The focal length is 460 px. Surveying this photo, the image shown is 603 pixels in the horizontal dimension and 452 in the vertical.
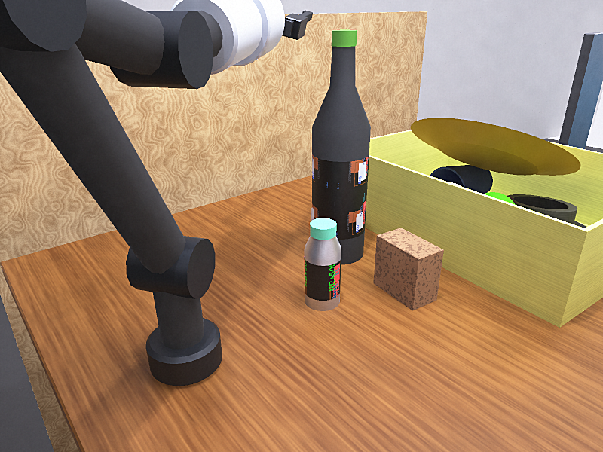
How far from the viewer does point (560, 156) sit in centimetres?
61.7

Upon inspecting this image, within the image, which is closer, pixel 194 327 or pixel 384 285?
pixel 194 327

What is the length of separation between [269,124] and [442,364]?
0.681m

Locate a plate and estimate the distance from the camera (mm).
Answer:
(495, 147), 632 mm

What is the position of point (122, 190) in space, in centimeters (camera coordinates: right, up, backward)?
(-12.2, 2.4, -31.5)

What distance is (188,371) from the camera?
1.413 feet

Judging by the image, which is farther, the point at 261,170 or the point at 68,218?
the point at 261,170

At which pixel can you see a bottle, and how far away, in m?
(322, 266), 0.521 m

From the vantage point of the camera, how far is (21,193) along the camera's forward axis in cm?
74.0

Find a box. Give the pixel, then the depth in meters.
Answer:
(408,267), 0.534 meters

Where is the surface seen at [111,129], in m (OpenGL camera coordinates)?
(-0.119, 0.061, -0.288)

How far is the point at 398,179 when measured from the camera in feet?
2.177

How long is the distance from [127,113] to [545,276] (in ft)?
2.271

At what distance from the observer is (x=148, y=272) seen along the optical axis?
39.6cm

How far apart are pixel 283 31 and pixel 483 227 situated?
0.332 meters

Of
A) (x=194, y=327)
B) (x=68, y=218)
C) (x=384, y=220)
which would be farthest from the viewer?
(x=68, y=218)

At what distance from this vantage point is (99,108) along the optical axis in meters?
0.275

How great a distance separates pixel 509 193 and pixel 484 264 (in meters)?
0.330

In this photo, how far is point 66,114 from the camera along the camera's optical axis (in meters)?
0.262

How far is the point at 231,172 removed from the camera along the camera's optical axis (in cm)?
98.0
